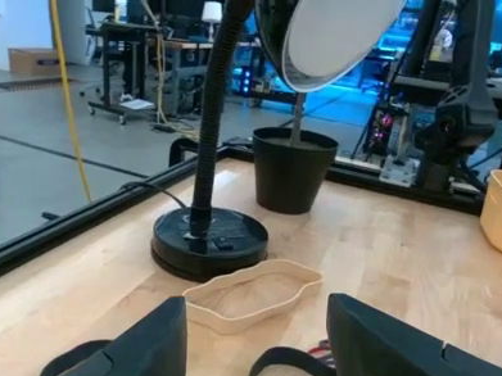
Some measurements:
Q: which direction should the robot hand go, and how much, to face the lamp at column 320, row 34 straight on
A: 2.3 inches to the right; 3.4 inches up
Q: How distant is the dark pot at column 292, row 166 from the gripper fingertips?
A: About 17.7 inches
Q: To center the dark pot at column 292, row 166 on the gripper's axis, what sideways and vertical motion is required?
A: 3.4 inches to the right; 1.7 inches down
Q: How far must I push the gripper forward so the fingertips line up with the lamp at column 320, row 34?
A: About 8.3 inches
